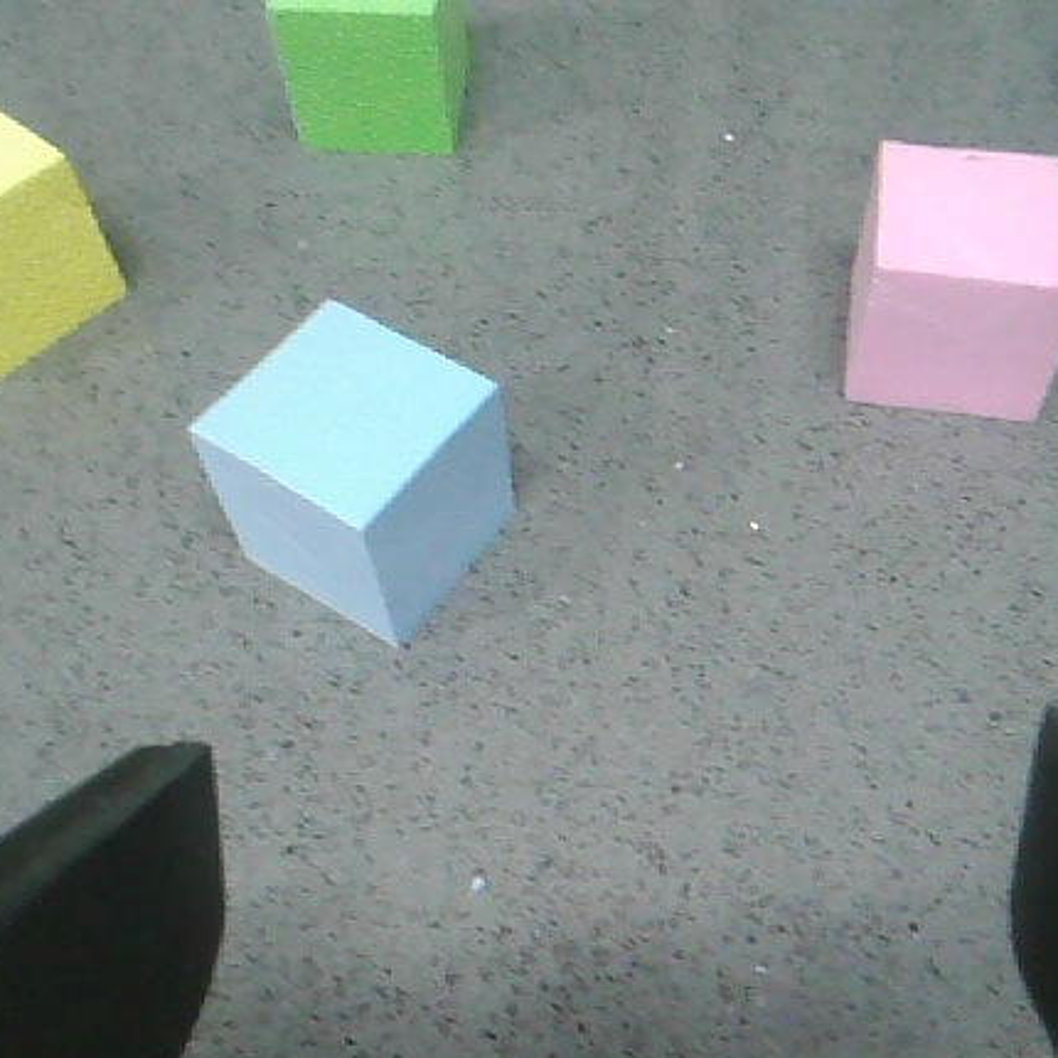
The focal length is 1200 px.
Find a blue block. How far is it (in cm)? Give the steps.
Location: (353, 456)
Endpoints: (253, 371), (476, 557)
Span in pixels = √((476 − 253)² + (557 − 371)²) = 290 px
Real span ≈ 8.3 cm
Distance = focal length × real span ÷ span in pixels = 1200 × 8.3 ÷ 290 = 34.3 cm
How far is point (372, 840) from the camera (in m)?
0.319
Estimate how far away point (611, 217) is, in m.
0.459
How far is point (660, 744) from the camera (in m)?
0.334
